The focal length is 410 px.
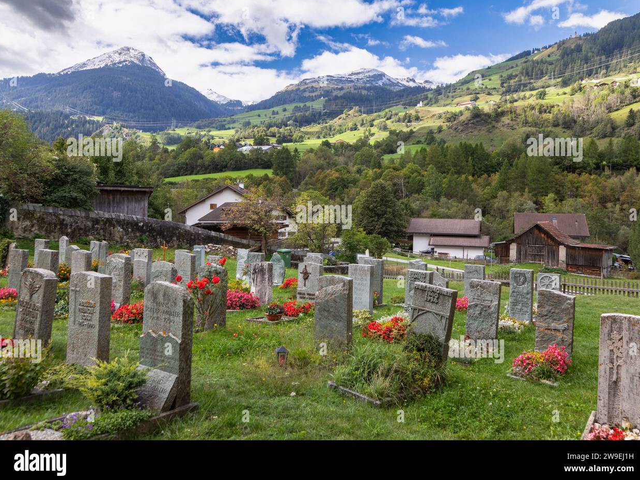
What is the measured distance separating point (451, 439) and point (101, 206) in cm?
3469

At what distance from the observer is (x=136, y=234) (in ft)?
99.5

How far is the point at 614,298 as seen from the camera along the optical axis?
19199mm

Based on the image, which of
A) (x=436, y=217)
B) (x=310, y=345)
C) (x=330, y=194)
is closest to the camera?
(x=310, y=345)

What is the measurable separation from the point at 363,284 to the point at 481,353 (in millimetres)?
4885

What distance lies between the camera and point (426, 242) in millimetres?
60880

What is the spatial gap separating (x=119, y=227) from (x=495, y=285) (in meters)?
27.2

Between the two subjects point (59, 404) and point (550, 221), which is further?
point (550, 221)

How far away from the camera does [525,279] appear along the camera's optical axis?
12.6 m

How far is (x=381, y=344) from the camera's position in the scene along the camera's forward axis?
8.48 metres

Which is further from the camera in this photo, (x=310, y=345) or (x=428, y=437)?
(x=310, y=345)

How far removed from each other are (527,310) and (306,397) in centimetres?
907

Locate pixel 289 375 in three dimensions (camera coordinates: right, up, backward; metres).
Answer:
(-0.55, -2.39, -7.23)

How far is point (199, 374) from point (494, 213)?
74.8 m

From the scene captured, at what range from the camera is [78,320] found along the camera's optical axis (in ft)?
22.7

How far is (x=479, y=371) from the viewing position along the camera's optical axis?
27.1ft

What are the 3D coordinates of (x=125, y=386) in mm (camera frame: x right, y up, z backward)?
(-2462, -1854, -5207)

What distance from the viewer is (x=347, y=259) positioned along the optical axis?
31.7 meters

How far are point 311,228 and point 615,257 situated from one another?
41.6 m

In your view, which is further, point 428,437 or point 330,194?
point 330,194

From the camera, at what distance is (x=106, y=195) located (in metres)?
33.5

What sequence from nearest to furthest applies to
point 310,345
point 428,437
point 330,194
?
point 428,437 → point 310,345 → point 330,194

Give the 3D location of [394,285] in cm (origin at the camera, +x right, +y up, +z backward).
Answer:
(431, -264, -2343)
